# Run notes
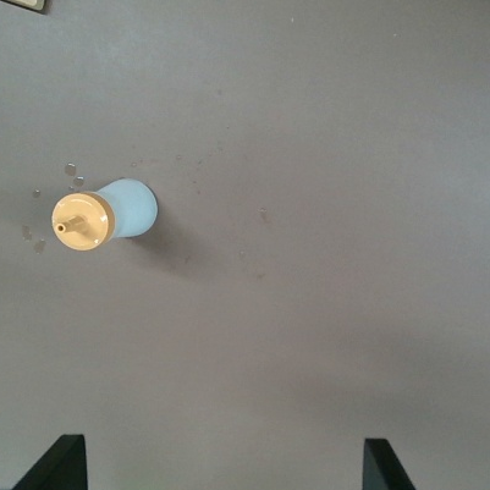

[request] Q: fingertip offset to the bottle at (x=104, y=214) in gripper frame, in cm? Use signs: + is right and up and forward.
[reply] [-12.9, +8.4, +28.2]
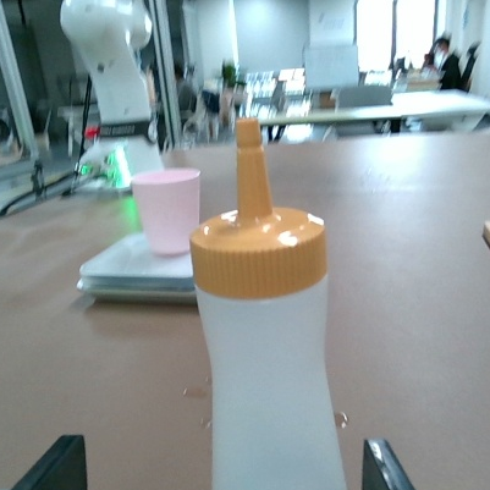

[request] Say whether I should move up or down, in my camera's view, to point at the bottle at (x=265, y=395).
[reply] up
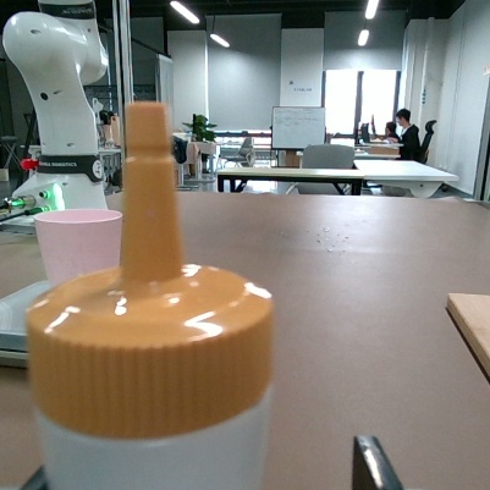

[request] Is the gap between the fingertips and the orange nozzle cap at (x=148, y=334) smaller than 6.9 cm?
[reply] No
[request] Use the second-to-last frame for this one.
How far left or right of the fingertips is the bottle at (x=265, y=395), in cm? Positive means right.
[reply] +1.3
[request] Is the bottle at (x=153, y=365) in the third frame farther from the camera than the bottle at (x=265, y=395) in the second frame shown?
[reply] No
